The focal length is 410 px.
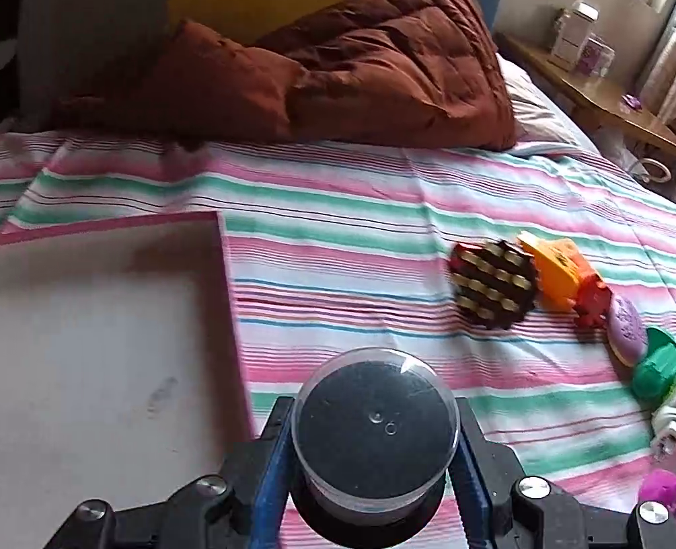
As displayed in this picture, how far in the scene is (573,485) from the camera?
0.674 feet

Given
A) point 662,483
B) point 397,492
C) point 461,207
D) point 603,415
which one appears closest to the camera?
point 397,492

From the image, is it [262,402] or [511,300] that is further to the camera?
[511,300]

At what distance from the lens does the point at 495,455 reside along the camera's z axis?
83 millimetres

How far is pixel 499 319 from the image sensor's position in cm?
26.7

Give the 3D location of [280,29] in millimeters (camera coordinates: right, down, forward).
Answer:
(-100, -403, 589)

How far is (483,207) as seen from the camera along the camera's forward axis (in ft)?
1.278

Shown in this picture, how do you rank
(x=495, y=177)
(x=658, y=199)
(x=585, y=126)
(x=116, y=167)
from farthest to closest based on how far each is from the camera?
(x=585, y=126)
(x=658, y=199)
(x=495, y=177)
(x=116, y=167)

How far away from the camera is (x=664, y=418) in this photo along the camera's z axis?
0.224 metres

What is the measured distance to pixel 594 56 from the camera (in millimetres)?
1018

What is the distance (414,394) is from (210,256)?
0.651 feet

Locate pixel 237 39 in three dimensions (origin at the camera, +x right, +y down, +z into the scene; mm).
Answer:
(-221, -504, 764)

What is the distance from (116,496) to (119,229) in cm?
16.3

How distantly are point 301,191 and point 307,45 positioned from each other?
32.4 centimetres

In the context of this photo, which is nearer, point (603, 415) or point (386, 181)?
point (603, 415)

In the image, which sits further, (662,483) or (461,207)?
(461,207)

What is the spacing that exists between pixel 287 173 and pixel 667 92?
166.9 cm

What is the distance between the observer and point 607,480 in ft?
0.698

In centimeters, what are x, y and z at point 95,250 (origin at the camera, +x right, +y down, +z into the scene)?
(-16.2, -1.8, 24.2)

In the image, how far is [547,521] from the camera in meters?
0.059

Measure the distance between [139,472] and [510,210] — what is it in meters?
0.396

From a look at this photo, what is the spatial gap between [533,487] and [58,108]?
52.6 centimetres

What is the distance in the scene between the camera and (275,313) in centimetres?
25.4
